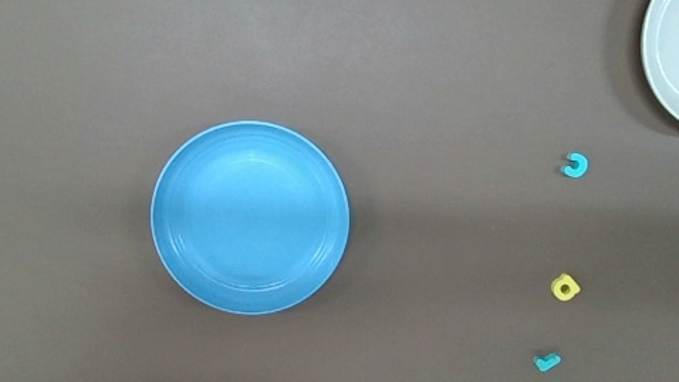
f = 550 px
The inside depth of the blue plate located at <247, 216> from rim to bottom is 0.019 m.
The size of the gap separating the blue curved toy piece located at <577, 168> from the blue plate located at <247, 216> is 0.225 m.
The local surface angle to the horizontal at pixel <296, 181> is 5°.
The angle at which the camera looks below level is 79°.
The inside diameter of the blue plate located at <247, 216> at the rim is 0.186 m.
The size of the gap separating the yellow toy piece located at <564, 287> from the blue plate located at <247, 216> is 0.231 m.
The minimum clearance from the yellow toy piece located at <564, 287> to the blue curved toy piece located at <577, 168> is 0.101 m.
